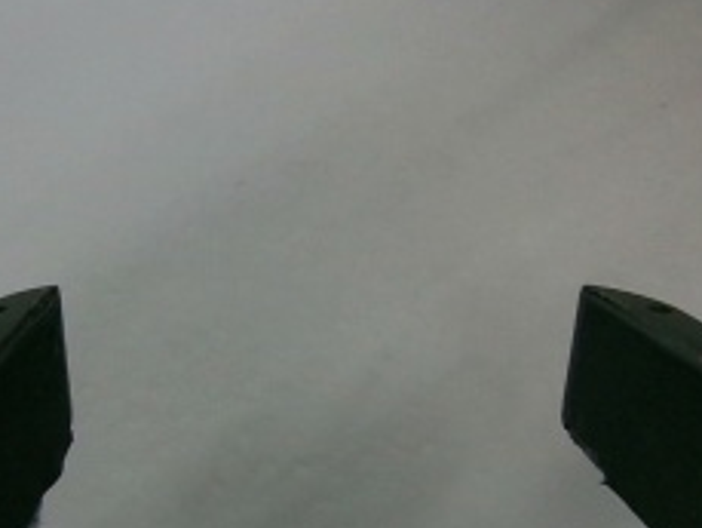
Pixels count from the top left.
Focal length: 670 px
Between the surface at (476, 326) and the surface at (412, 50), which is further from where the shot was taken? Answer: The surface at (412, 50)
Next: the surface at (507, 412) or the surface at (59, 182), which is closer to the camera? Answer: The surface at (507, 412)
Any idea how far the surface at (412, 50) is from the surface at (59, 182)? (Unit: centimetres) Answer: 10 cm
